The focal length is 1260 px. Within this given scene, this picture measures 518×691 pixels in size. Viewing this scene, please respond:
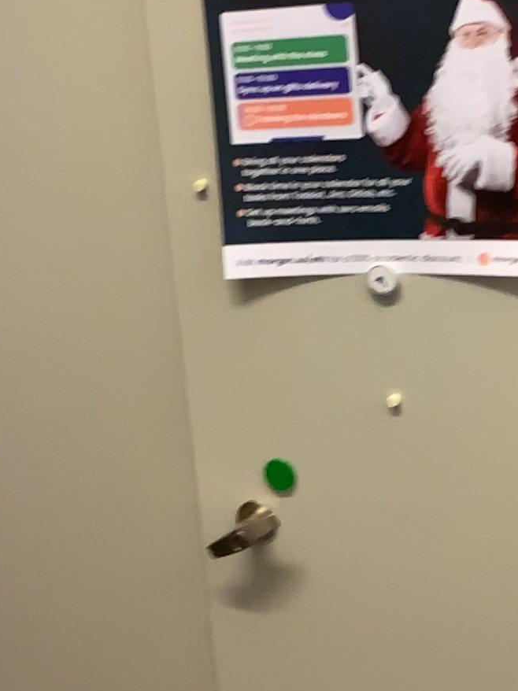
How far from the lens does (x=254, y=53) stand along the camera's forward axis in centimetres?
112

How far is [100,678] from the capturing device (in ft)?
4.67

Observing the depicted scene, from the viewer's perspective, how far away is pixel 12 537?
4.69ft

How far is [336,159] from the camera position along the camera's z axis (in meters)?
1.12

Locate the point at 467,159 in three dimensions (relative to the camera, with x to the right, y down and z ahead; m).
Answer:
(0.18, -0.16, 1.07)

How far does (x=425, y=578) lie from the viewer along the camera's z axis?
1212 mm

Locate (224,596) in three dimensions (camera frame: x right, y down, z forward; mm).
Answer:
(-33, 250, 1312)

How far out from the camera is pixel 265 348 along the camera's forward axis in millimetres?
1208

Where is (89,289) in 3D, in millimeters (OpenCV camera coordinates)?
(-171, -57, 1286)

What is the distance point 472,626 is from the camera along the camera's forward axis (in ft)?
3.96

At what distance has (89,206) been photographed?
1.26m

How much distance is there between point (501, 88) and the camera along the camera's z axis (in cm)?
104
